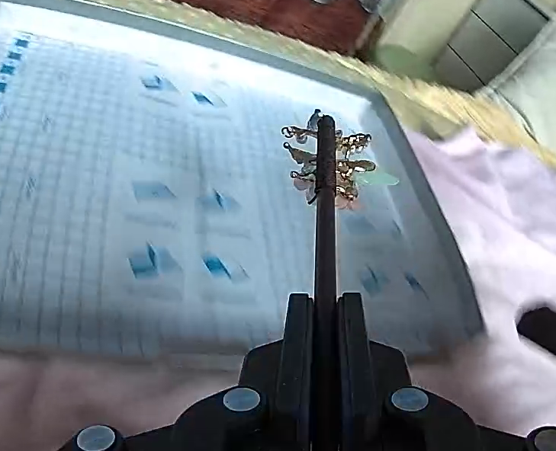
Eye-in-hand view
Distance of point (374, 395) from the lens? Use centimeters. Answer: Point (374, 395) sits about 7.7 cm away.
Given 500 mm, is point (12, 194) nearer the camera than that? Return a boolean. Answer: True
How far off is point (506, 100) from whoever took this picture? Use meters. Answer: It's roughly 0.799 m from the lens.
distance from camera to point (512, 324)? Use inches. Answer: 13.3 in from the camera.
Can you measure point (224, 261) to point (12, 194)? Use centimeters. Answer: Estimated: 12.6 cm.
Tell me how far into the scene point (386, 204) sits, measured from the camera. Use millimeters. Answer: About 370 mm from the camera.
